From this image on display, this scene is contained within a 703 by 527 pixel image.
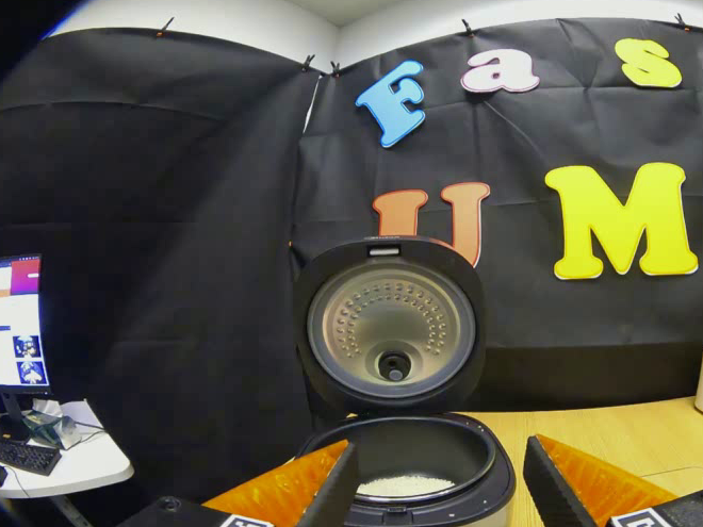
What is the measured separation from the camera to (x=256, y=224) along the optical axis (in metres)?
0.974

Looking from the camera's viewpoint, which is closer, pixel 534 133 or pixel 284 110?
pixel 534 133

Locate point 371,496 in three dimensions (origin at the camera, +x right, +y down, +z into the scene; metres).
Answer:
(0.001, 0.197, 0.200)

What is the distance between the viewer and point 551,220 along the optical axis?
632 millimetres

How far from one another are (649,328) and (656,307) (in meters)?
0.055

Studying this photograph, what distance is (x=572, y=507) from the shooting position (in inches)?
2.26

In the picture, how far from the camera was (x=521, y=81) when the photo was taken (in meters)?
0.703

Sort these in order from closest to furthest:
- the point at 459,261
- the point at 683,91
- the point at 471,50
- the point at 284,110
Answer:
the point at 459,261 → the point at 683,91 → the point at 471,50 → the point at 284,110

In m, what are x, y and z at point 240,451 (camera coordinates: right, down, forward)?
(-0.366, 0.584, 0.802)

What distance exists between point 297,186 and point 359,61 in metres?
0.620

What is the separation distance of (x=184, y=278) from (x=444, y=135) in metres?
0.806

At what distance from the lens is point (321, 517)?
8.0 centimetres

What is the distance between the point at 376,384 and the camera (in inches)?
14.76

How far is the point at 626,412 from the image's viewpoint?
460 millimetres

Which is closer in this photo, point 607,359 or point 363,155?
point 607,359

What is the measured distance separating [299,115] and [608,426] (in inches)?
53.30

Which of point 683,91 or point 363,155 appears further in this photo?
point 363,155

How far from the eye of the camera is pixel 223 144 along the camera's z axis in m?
0.918

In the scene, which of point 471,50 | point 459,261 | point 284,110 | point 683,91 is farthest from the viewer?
point 284,110

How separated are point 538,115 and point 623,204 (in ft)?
1.096

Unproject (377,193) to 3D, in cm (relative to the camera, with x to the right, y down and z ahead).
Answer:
(6.6, -22.5, 93.4)

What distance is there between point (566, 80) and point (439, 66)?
0.403 meters

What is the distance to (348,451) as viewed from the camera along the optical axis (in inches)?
5.09
